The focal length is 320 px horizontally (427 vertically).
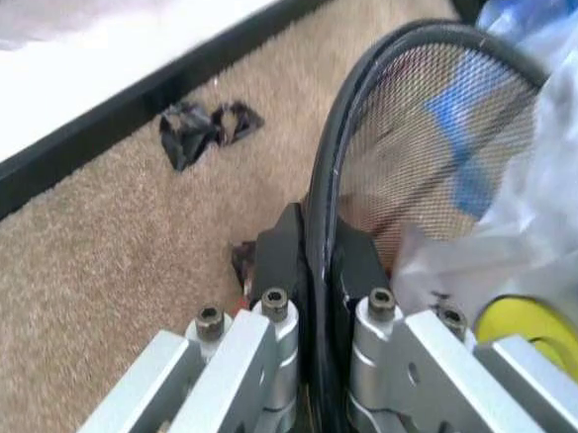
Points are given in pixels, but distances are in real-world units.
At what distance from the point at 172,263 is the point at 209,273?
40 millimetres

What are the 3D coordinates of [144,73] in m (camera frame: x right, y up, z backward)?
(-0.151, 0.112, -0.332)

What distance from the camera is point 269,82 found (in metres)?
0.455

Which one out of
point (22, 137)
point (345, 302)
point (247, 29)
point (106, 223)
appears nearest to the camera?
point (345, 302)

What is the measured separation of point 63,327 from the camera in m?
0.294

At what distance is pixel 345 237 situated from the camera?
0.372ft

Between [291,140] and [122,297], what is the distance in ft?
0.832

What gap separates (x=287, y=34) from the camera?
48.9 centimetres

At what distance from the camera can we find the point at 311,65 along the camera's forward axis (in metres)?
0.492

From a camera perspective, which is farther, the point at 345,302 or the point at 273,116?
the point at 273,116

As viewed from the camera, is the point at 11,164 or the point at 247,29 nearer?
the point at 11,164

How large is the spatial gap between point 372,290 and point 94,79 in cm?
30.7

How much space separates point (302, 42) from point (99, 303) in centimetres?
38.6

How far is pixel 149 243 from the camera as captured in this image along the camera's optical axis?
0.342 metres

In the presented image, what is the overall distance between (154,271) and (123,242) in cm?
4.0

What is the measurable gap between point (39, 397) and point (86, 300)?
0.071 metres

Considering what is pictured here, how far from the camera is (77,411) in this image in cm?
27.9

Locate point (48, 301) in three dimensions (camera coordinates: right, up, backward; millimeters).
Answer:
(-228, -60, -296)

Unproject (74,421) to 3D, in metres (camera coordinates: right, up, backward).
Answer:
(-0.191, -0.137, -0.277)

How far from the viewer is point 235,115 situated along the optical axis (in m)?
0.422

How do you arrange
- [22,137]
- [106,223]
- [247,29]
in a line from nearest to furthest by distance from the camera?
[22,137] < [106,223] < [247,29]

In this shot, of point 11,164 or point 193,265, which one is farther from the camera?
point 193,265

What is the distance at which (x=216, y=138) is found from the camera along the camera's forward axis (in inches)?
15.88
